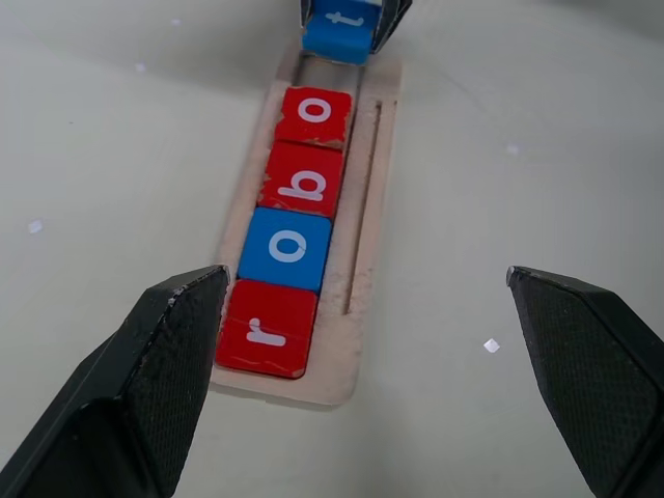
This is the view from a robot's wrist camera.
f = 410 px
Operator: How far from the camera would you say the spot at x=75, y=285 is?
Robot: Depth: 6.2 in.
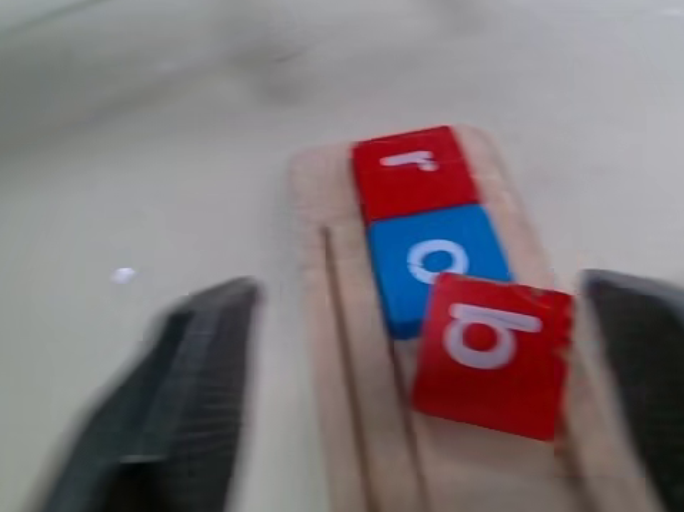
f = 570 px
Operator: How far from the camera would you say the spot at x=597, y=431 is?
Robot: Depth: 4.6 in.
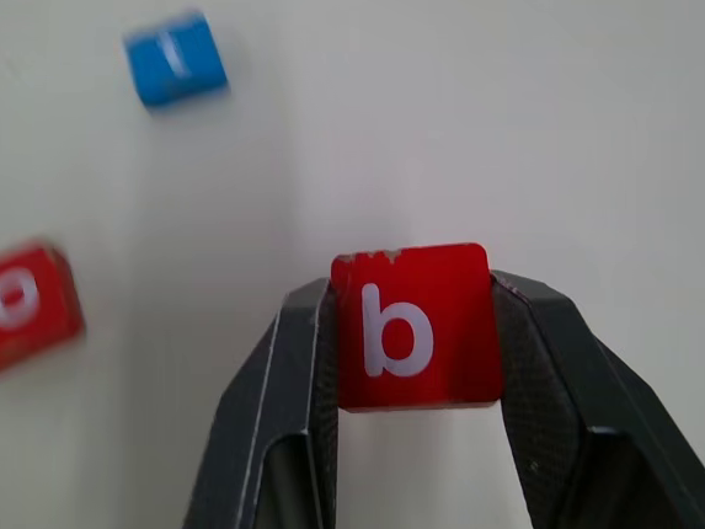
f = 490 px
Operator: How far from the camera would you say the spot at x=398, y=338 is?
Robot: Depth: 3.7 in.
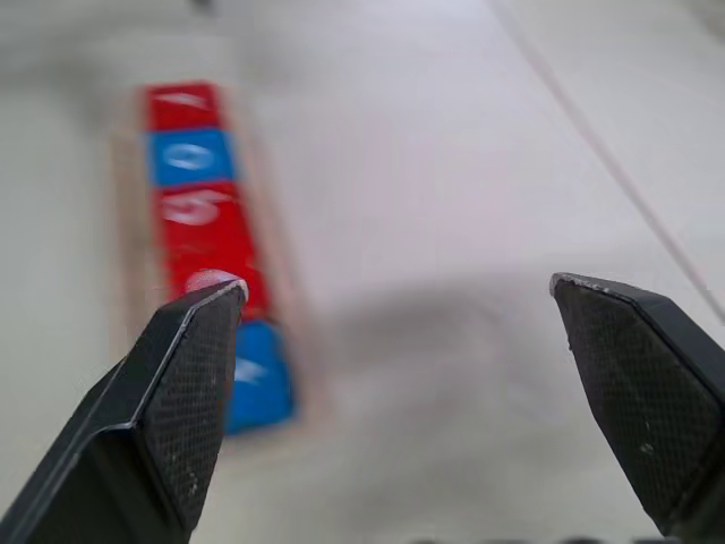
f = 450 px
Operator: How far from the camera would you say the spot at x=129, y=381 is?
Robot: Depth: 2.5 in.
